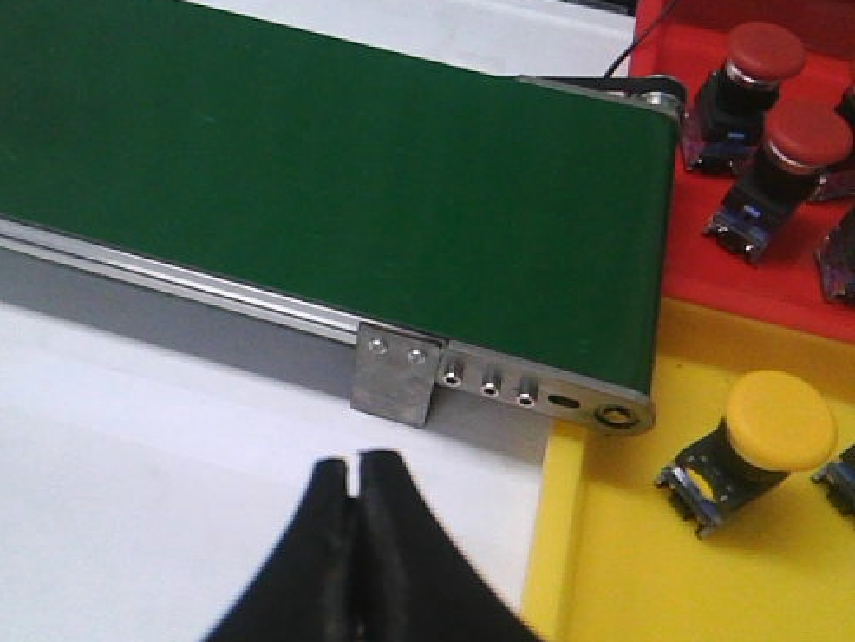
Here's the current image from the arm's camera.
A gripper closing on the yellow button at column 781, row 429 needs an opening of about 3.6 cm.
The span of the red button at column 765, row 49 from edge to edge is 3.5 cm.
